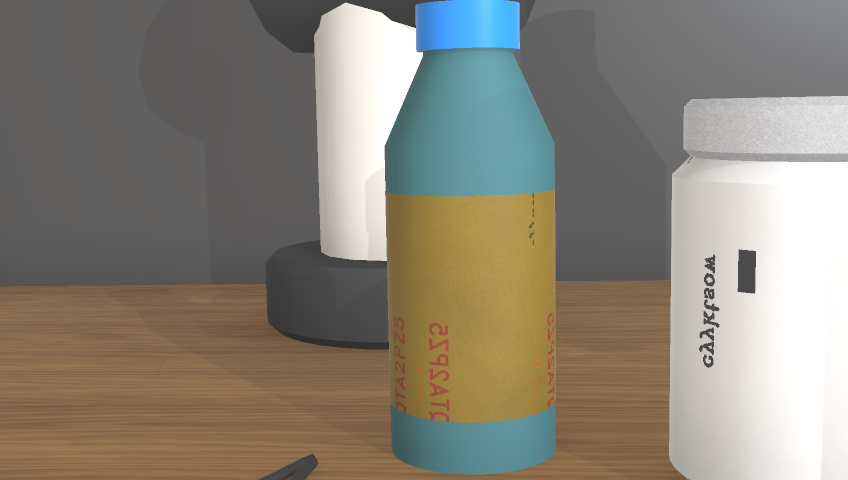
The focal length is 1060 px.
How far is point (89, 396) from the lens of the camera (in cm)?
38.6

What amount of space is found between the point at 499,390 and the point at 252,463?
7.7cm

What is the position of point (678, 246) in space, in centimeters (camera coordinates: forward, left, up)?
(27.3, -6.6, -0.2)

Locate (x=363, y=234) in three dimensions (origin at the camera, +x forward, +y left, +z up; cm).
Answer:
(47.2, 2.7, 0.2)

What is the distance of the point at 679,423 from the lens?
27.7cm

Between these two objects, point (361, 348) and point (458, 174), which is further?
point (361, 348)

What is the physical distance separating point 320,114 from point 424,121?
0.664 ft

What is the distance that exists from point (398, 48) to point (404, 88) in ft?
0.057

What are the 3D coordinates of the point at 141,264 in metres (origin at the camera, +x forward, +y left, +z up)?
(0.630, 0.168, -0.015)

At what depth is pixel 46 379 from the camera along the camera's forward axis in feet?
1.352

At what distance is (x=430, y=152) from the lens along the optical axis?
0.288 m

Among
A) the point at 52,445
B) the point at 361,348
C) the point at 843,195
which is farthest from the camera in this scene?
the point at 361,348

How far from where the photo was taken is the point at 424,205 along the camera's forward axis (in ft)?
0.955

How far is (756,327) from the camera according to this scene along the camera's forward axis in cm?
25.1

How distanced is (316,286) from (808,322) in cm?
24.9

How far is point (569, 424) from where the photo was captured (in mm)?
341

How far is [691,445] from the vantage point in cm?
27.1

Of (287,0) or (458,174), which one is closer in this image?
(458,174)

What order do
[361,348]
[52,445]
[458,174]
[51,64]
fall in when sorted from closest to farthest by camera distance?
1. [458,174]
2. [52,445]
3. [361,348]
4. [51,64]

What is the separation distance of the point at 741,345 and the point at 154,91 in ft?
1.461

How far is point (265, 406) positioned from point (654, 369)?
15.0 centimetres

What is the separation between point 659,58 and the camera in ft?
1.959
